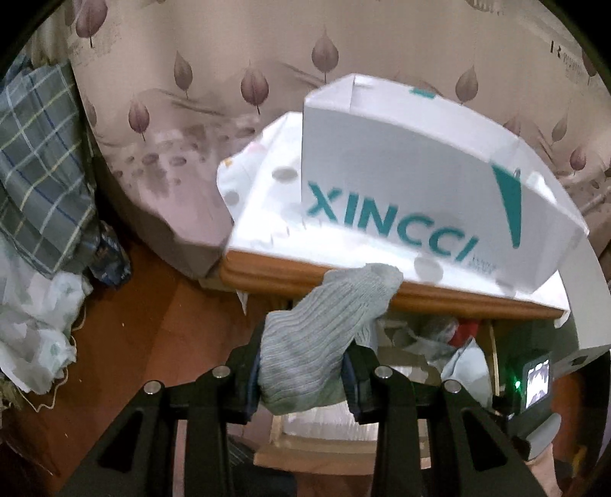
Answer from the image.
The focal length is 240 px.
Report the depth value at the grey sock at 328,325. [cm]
Close to 10 cm.

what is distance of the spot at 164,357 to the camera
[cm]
The camera is 61 cm from the spot at 164,357.

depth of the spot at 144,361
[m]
It's roughly 0.59 m from the lens.

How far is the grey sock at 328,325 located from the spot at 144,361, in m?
It comes to 0.77 m.

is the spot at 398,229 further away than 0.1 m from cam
yep

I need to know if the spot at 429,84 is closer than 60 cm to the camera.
yep

